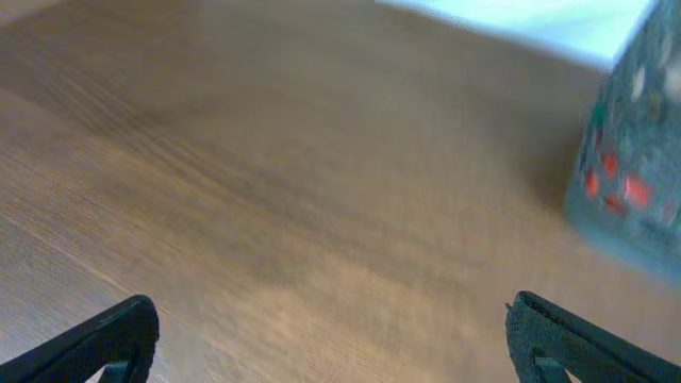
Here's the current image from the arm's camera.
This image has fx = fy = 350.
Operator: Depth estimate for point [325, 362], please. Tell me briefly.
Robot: Looks like 8.8 inches.
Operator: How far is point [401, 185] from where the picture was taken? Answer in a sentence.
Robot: Point [401, 185] sits about 12.4 inches away.
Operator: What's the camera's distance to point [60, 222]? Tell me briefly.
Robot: Estimated at 10.7 inches.
